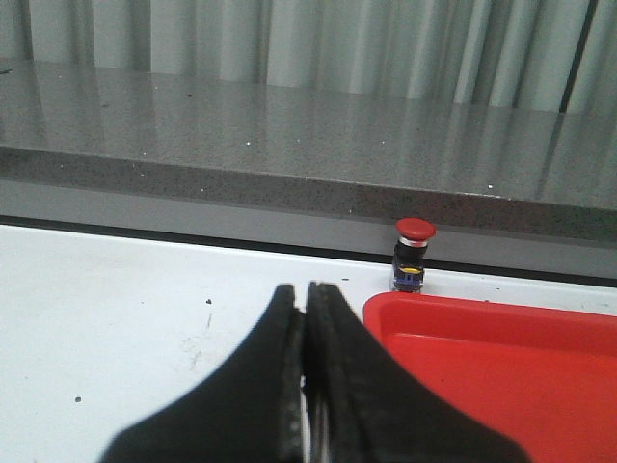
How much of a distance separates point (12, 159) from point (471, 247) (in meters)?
0.534

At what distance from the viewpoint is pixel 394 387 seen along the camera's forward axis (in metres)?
0.075

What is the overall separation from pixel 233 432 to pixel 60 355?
372 millimetres

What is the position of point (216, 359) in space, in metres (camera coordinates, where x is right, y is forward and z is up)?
(-0.075, 0.382, -0.120)

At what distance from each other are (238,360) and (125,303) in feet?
1.306

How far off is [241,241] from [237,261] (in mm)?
53

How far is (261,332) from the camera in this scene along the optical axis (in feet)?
0.310

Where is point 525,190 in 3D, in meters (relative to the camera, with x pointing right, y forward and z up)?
(0.248, 0.546, 0.023)

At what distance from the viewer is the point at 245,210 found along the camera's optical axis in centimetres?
54.9

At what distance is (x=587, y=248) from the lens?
1.756 feet

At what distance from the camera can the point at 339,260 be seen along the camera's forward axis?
1.823 feet

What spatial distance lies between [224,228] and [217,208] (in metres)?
0.026

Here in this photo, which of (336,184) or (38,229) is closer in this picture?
(336,184)

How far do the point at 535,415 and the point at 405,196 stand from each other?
0.810ft

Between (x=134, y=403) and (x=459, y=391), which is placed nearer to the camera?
(x=134, y=403)

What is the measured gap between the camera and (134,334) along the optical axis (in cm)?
40.2

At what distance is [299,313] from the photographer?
11.3cm

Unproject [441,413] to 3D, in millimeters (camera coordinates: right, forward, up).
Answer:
(19, 68, -29)

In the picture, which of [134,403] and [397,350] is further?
[397,350]

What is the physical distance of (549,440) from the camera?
33.0 centimetres

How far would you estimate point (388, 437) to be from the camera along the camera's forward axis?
61 millimetres

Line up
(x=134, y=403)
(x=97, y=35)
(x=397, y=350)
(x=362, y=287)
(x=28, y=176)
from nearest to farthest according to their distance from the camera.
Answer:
(x=134, y=403) → (x=397, y=350) → (x=362, y=287) → (x=28, y=176) → (x=97, y=35)

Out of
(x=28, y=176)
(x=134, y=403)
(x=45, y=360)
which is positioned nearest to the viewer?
(x=134, y=403)
